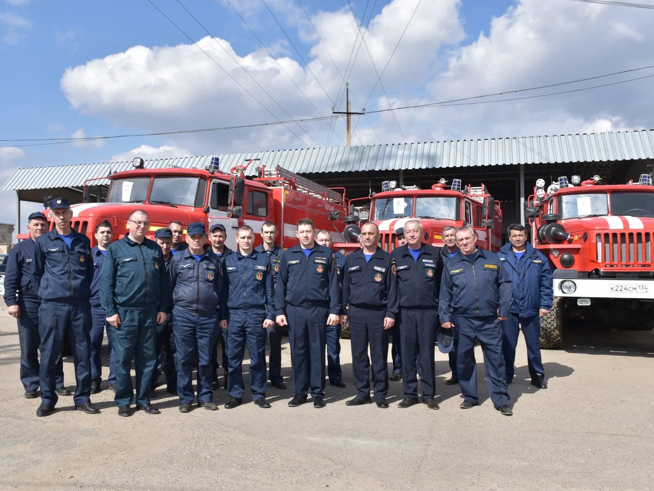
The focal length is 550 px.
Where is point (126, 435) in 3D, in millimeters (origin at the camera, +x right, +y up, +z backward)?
(-1605, -1520, -4385)

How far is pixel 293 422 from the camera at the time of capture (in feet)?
15.9

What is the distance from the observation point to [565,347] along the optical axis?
28.9 ft

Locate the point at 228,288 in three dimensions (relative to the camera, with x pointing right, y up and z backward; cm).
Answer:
(-97, -43, -546)

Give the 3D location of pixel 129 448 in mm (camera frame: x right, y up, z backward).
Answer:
(-1470, -1511, -4087)

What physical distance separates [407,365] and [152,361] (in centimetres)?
243

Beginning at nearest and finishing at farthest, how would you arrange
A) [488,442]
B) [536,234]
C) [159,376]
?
[488,442]
[159,376]
[536,234]

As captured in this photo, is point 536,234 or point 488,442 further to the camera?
point 536,234

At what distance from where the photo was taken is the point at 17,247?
5358 mm

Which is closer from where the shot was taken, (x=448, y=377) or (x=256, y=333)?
(x=256, y=333)

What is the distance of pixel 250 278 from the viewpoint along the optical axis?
5.41 meters

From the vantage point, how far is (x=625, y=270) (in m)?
8.06

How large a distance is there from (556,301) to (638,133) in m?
12.5

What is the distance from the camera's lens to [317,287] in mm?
5331

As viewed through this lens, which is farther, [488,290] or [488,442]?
[488,290]

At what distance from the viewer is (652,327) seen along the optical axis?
421 inches

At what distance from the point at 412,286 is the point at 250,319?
161 cm

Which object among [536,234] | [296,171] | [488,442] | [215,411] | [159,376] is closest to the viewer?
[488,442]

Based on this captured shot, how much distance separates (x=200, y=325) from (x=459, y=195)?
22.2ft

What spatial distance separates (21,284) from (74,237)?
790 millimetres

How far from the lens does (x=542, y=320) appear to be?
8.17 meters

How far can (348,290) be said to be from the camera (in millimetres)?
5533

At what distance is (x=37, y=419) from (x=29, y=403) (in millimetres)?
605
